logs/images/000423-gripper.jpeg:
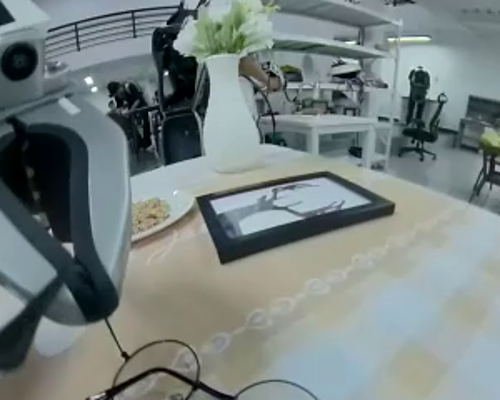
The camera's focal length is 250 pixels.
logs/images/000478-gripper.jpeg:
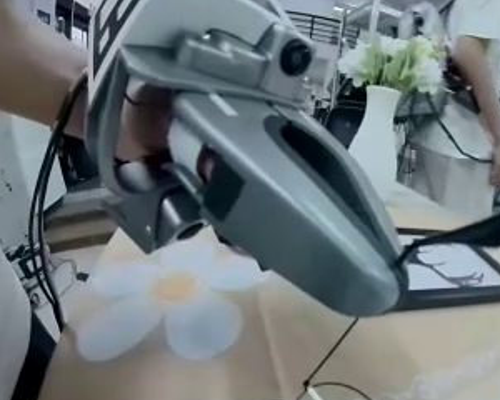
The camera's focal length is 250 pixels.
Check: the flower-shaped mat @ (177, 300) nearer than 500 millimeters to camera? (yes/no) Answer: Yes
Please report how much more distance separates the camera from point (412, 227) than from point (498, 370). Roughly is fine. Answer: 249 millimeters
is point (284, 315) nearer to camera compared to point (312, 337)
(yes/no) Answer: No
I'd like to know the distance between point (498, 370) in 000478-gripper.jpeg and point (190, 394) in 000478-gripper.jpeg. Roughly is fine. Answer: 232 millimeters
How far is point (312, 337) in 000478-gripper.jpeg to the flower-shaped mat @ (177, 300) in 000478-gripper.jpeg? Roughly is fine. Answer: 124 millimeters
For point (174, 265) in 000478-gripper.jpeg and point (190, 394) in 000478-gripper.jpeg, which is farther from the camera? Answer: Point (174, 265) in 000478-gripper.jpeg
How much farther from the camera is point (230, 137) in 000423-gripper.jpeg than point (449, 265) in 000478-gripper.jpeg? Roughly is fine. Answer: 256 millimeters
